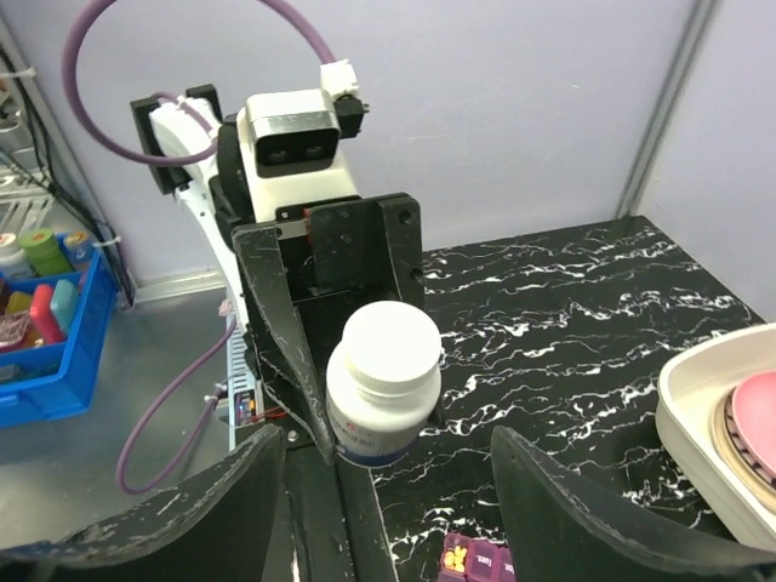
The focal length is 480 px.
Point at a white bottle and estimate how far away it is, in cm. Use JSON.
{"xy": [383, 378], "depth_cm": 18.2}
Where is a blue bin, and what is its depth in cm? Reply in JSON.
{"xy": [61, 370], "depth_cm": 56.4}
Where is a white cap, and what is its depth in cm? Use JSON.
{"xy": [392, 342], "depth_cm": 19.0}
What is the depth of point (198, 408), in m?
0.609
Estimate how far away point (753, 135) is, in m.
0.759
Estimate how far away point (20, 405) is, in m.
0.571
